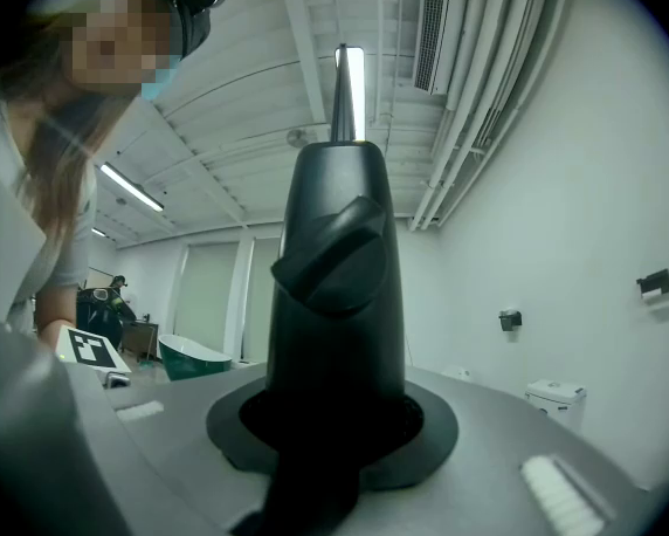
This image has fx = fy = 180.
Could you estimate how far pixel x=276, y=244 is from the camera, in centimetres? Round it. Looks like 278 cm.
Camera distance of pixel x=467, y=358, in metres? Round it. 1.54 m, roughly.
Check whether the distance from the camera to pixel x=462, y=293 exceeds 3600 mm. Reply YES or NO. NO
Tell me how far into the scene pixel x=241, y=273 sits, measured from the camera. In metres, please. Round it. I'd say 2.56 m.
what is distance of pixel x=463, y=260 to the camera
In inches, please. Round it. Its depth is about 70 in.
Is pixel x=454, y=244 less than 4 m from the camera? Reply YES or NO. YES
